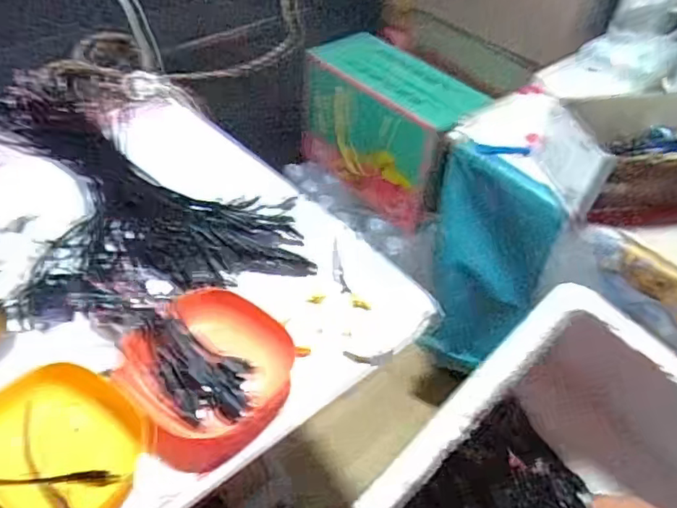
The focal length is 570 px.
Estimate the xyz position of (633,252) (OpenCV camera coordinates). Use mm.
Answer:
(340, -2, 661)

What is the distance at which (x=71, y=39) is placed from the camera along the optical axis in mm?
770

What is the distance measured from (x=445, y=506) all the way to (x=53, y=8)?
2.555 ft

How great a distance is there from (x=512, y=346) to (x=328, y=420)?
0.56 m

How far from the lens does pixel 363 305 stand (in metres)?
0.58

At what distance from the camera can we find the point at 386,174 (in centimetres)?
104.0

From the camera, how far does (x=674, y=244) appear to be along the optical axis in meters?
0.71

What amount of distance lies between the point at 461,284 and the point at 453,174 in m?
0.18

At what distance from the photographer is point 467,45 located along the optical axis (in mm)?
1037

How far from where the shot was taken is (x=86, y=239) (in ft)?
2.02

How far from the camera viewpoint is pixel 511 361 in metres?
0.58

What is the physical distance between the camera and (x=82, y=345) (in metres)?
0.54

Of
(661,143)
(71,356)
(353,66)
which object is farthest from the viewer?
(353,66)

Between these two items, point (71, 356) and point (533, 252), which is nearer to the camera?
point (71, 356)

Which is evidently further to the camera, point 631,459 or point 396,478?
point 631,459

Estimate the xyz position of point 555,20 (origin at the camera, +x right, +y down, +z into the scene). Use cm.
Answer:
(33.9, -36.4, 89.4)

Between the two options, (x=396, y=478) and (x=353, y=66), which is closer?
(x=396, y=478)

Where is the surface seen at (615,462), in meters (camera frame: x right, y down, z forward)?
(0.386, 0.290, 0.799)

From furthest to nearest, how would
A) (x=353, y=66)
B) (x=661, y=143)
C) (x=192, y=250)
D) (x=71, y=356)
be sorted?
(x=353, y=66) > (x=661, y=143) > (x=192, y=250) > (x=71, y=356)

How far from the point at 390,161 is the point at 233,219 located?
0.45 metres

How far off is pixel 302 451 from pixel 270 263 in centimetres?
57.4

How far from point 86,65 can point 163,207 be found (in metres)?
0.28

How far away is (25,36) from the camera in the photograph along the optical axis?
748 mm
